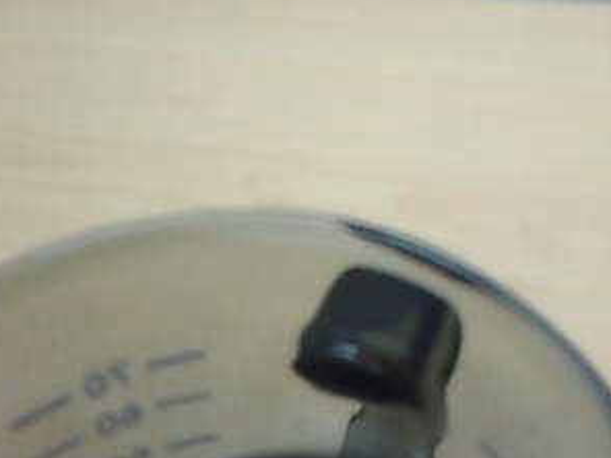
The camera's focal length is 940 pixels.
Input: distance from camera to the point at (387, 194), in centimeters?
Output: 37.1 centimeters.
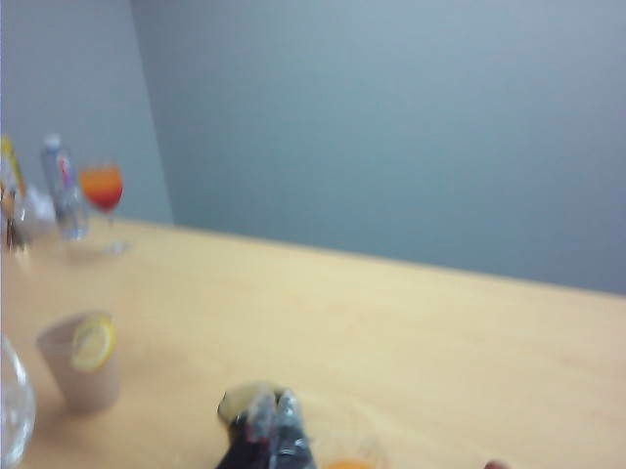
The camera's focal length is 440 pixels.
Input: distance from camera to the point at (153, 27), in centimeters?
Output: 224.1 centimeters.
